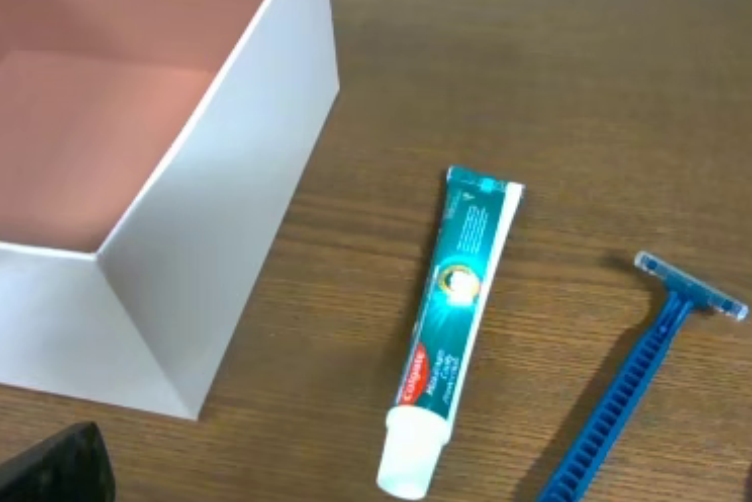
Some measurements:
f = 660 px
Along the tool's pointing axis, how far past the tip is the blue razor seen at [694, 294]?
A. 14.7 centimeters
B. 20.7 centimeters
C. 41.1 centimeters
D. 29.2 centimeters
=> A.
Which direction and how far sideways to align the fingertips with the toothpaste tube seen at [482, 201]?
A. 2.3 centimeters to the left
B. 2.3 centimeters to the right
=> B.
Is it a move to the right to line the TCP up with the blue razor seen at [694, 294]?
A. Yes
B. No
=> A.
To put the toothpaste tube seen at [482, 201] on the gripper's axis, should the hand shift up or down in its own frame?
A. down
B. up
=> A.
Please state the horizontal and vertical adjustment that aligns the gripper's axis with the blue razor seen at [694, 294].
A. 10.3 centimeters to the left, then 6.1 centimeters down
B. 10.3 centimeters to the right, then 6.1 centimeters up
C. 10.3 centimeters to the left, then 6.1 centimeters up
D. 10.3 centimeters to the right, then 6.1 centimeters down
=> D.
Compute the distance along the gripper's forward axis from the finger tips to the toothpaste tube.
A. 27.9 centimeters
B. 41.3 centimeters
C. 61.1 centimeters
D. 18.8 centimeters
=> D.
